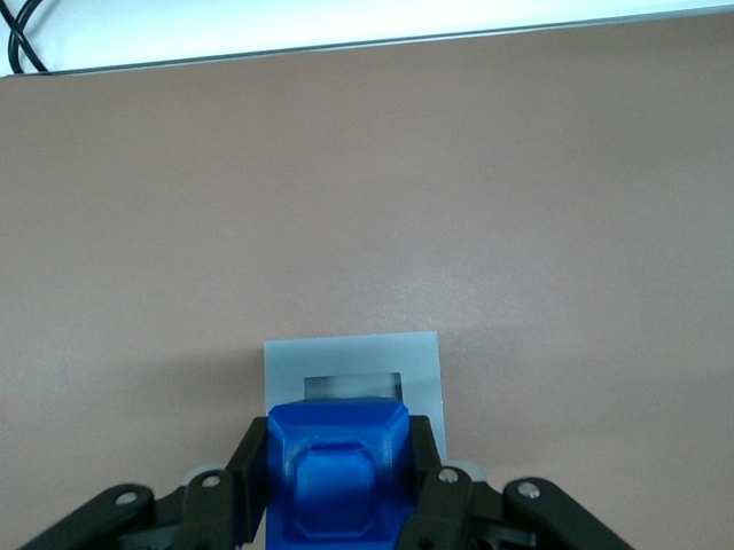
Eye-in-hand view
i need the depth for point [350, 439]
(Unit: centimetres)
Answer: 13.4 centimeters
Please tell me the depth of point [606, 442] as seen from the camera. (Unit: centimetres)
Answer: 29.7 centimeters
How far does point [79, 99] sit from point [278, 151]? (Unit: centimetres)
Answer: 16.0 centimeters
Depth estimate for point [79, 99], please. (Unit: centimetres)
Answer: 33.6 centimeters
Distance from camera: which is greater, point [442, 505] or point [278, 151]?
Answer: point [278, 151]
